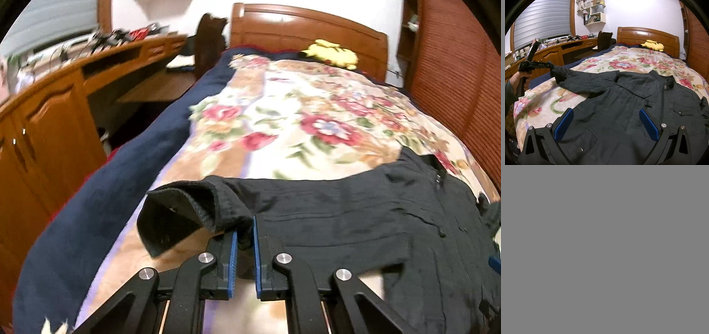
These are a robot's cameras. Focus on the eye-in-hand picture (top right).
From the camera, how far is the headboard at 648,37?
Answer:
~1183 mm
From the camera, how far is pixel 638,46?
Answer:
~1199 mm
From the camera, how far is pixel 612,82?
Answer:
~304 mm
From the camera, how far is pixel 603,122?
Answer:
~186 mm
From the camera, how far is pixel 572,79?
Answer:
~380 mm
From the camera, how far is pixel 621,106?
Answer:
~224 mm
